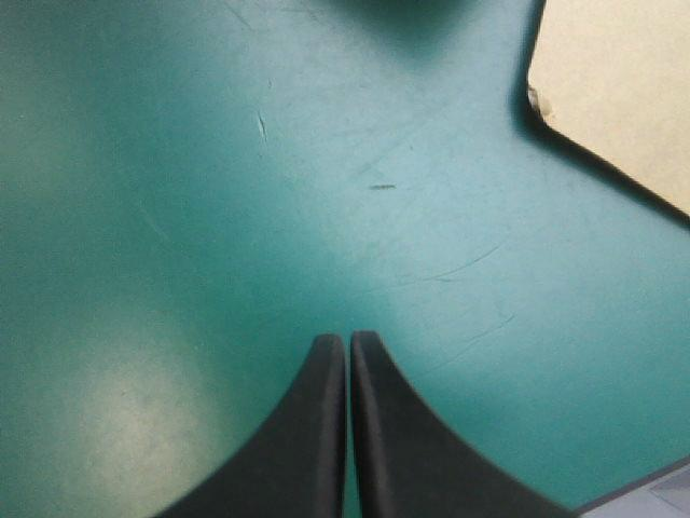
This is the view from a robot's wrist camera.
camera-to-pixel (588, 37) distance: 203 mm.
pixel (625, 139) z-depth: 198 mm.
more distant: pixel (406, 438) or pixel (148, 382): Pixel (148, 382).
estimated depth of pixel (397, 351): 193 mm.
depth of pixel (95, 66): 208 mm.
